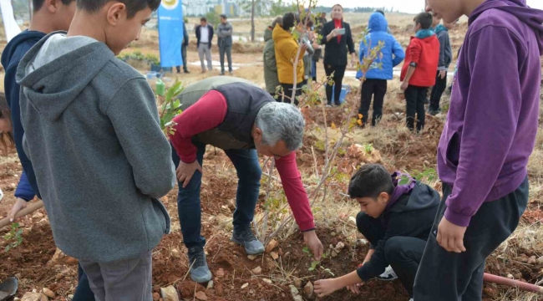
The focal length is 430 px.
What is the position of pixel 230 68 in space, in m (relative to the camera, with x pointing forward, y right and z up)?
(13.48, -1.30, 2.59)

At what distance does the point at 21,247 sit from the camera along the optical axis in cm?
270

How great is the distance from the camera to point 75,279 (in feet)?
7.96

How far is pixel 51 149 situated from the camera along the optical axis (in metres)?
1.20

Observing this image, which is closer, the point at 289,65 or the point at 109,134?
the point at 109,134

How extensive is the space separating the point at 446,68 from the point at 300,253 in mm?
4906

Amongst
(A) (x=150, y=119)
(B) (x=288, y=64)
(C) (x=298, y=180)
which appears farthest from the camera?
(B) (x=288, y=64)

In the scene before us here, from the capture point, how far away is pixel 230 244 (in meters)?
2.72

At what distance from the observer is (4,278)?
2492mm

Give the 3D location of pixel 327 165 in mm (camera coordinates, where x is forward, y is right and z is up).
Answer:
(2787, 367, -101)

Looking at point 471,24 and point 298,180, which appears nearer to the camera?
point 471,24

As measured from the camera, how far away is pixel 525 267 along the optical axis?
8.20ft

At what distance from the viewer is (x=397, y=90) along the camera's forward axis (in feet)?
27.0

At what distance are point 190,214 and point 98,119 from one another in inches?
46.5

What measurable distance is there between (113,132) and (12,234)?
5.94 ft

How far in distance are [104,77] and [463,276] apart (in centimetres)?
136

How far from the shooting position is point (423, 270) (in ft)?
5.21

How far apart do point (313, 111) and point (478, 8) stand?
5.40 meters

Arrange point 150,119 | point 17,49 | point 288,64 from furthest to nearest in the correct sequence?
point 288,64 > point 17,49 > point 150,119

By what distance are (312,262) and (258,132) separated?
110 centimetres

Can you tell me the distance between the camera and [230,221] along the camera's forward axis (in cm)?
303

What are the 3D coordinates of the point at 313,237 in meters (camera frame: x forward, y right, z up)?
(2.18, 0.21, -0.44)

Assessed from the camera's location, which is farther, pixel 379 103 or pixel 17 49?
pixel 379 103
